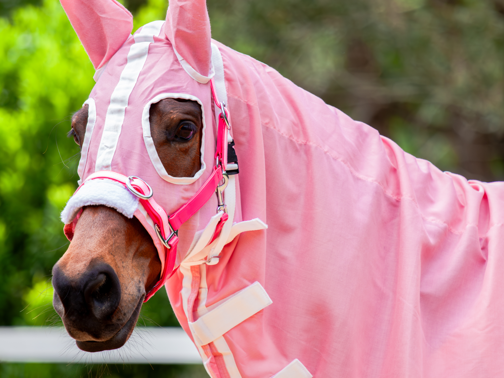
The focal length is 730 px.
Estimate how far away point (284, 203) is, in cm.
134.9
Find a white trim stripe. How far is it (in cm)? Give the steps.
Pixel: (124, 94)
Opposite edges: (98, 170), (150, 22)
Size in the image = sqrt((150 - 98)**2 + (170 - 22)**2) = 157 px
True size ~ 26.8 cm
Depth = focal length * true size / size in the image = 730 * 26.8 / 157 = 124.6 cm
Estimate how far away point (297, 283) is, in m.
1.33
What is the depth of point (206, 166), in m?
1.28
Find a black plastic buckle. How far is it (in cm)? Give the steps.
Pixel: (232, 159)
Opposite edges: (231, 141), (233, 174)
Size in the image = sqrt((233 - 231)**2 + (174 - 141)**2) = 33 px
True size ~ 5.9 cm
Depth = focal length * true size / size in the image = 730 * 5.9 / 33 = 130.5 cm
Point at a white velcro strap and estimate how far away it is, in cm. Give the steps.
Pixel: (229, 314)
Opposite edges: (194, 337), (264, 291)
Size in the image = sqrt((264 - 194)**2 + (337 - 291)**2) = 84 px
True size ~ 15.3 cm
Depth = focal length * true size / size in the image = 730 * 15.3 / 84 = 133.0 cm
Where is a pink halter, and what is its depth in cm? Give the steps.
Pixel: (186, 210)
Opposite edges: (71, 239), (231, 142)
Size in the image = sqrt((231 - 71)**2 + (239 - 142)**2) = 187 px
True size ~ 32.1 cm
Depth = focal length * true size / size in the image = 730 * 32.1 / 187 = 125.3 cm
